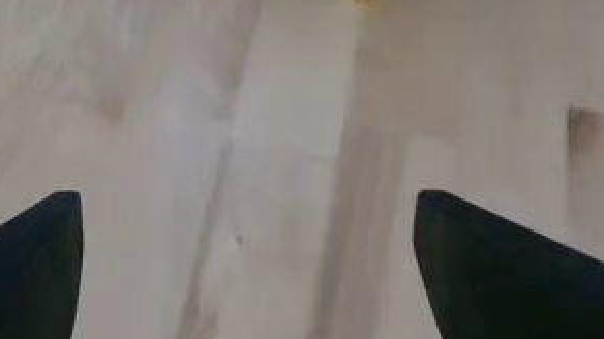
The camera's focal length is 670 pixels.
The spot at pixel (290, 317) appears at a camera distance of 259mm.
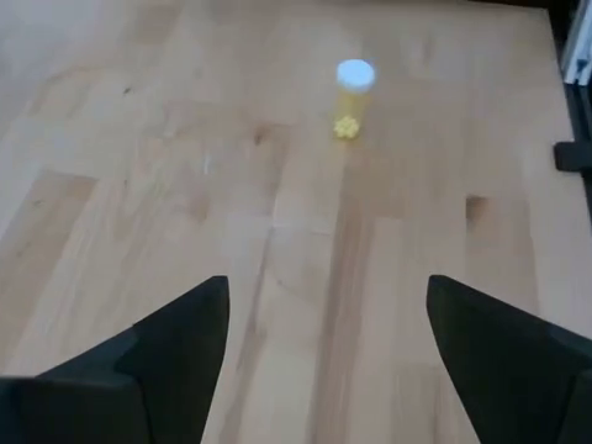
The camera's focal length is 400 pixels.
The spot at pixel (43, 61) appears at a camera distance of 372mm.
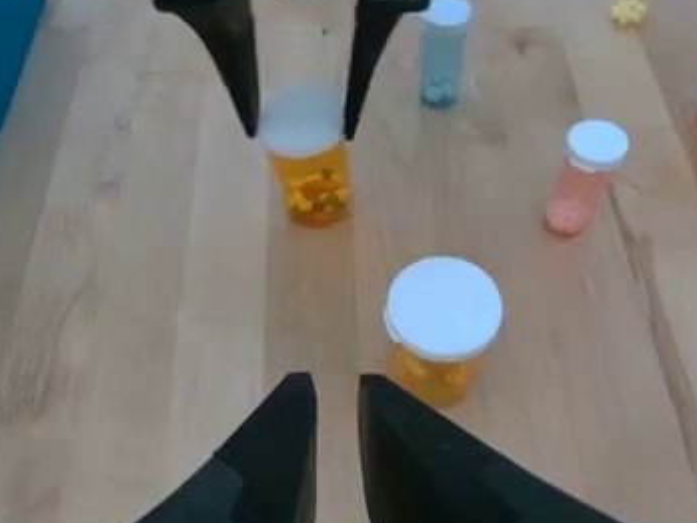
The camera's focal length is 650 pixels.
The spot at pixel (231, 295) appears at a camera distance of 344mm.
